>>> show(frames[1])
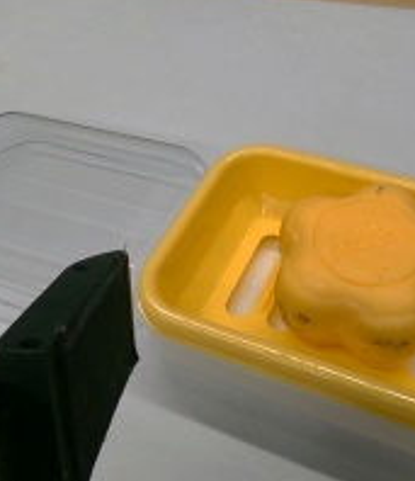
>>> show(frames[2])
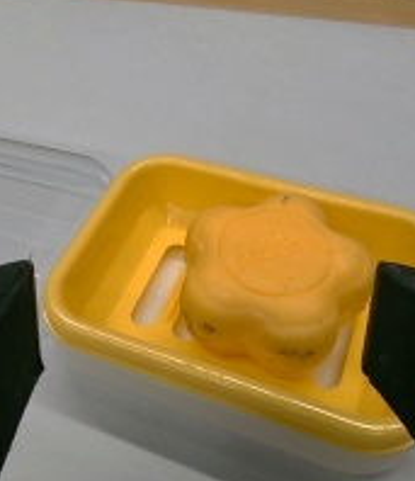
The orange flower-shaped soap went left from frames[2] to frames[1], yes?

no

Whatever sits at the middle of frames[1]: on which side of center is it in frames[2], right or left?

left

